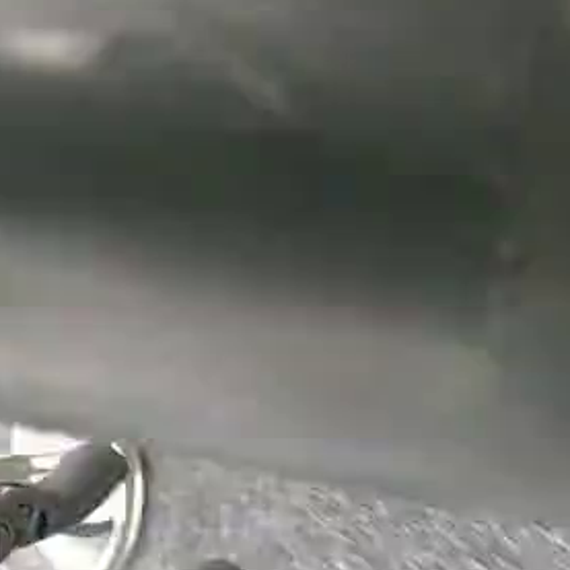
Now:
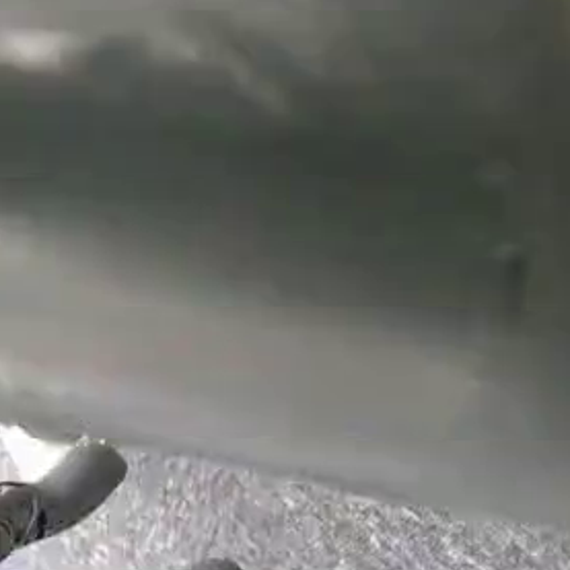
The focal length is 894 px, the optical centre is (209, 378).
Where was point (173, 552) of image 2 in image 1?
out of view
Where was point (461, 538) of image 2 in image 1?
out of view
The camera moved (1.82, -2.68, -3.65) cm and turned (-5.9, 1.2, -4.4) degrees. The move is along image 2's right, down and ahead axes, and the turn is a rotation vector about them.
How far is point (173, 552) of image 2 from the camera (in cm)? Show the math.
In image 1: out of view, so can't triangulate
Estimated depth ≈ 110.2 cm
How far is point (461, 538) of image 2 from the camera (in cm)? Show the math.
In image 1: out of view, so can't triangulate
Estimated depth ≈ 75.8 cm
